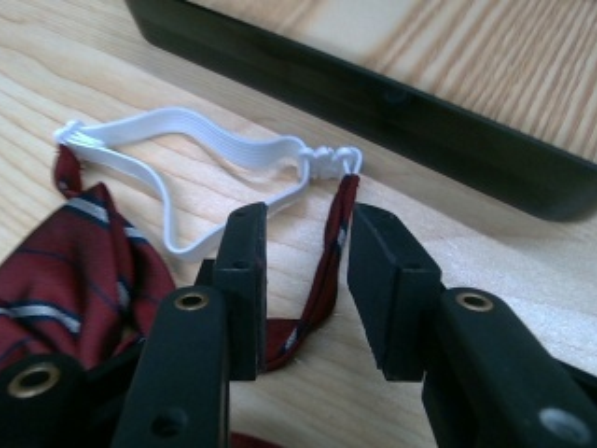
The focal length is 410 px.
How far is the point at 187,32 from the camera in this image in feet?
0.49

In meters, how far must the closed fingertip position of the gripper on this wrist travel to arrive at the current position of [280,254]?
0.02

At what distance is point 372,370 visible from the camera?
0.12 metres

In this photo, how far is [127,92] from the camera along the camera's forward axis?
0.16m

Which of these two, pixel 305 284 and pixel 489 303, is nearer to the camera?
pixel 489 303

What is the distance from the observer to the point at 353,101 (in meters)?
0.13

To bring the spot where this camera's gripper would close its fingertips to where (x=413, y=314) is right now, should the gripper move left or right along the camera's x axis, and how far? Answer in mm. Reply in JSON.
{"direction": "right", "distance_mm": 19}

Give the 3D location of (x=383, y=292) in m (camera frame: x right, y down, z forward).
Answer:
(0.016, 0.013, 0.078)

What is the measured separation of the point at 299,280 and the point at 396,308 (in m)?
0.06

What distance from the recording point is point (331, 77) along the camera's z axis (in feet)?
0.42

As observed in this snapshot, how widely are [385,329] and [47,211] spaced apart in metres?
0.13

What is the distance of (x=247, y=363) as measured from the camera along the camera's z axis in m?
0.08

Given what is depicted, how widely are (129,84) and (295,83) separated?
7.3 centimetres

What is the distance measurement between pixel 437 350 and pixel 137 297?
0.09 metres

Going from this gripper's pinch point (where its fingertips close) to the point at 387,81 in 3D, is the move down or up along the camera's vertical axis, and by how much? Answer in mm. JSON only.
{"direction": "up", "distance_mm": 47}

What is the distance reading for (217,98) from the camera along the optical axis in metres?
0.16

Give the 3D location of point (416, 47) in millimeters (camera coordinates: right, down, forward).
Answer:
(43, -65, 151)

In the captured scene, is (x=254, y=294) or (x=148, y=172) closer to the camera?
(x=254, y=294)

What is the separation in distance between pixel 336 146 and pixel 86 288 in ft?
0.31

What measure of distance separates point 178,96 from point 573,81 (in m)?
0.14

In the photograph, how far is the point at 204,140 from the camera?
150mm

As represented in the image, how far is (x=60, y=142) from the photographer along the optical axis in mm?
145

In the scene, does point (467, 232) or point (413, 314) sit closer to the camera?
point (413, 314)

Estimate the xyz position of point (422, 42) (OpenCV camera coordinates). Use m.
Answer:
(0.046, -0.067, 0.152)

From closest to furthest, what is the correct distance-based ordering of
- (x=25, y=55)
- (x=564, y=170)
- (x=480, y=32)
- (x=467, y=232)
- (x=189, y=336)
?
(x=189, y=336), (x=564, y=170), (x=467, y=232), (x=480, y=32), (x=25, y=55)

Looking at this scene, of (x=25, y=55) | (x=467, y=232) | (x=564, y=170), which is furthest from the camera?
(x=25, y=55)

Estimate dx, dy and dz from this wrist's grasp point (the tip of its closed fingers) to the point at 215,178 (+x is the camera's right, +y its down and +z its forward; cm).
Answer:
(-3.2, -2.3, 3.1)
